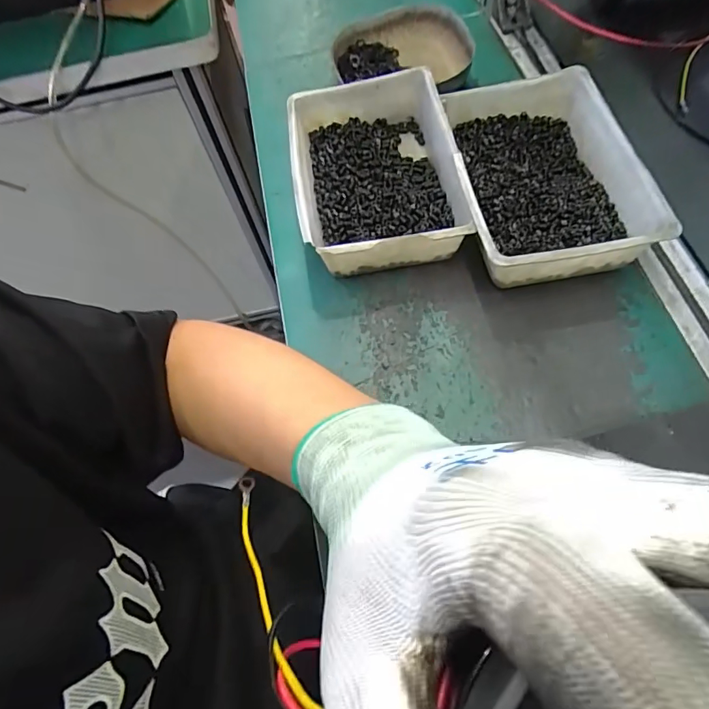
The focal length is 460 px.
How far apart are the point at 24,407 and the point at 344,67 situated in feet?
1.600

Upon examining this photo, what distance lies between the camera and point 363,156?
449 mm

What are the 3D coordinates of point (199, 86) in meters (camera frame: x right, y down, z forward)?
(-0.215, -0.375, 0.656)

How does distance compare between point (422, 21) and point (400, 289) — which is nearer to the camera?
point (400, 289)

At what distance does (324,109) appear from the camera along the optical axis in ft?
1.508

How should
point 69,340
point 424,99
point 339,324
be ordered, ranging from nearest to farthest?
point 69,340 < point 339,324 < point 424,99

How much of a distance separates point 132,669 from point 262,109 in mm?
542

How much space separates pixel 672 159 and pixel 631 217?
0.443 ft

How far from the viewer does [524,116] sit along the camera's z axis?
42.9cm

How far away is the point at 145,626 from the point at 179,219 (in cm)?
71.8

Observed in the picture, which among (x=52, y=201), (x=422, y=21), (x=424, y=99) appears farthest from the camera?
(x=52, y=201)

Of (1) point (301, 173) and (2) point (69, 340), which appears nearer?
(2) point (69, 340)

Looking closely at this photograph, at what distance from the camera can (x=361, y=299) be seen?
39.9cm

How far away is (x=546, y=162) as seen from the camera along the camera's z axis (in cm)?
41.7

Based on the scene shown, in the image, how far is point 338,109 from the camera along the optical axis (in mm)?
461

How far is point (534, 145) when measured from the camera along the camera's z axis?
1.391 ft

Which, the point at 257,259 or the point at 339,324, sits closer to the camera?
the point at 339,324

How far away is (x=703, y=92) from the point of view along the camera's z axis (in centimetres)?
44.6

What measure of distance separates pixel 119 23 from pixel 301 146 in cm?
37.1

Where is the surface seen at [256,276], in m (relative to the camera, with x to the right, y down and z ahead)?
(-0.190, -0.152, 0.909)

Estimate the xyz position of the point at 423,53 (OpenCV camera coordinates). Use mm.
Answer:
(79, -340, 523)

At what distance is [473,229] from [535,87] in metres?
0.178

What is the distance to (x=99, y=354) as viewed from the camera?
25.4 centimetres
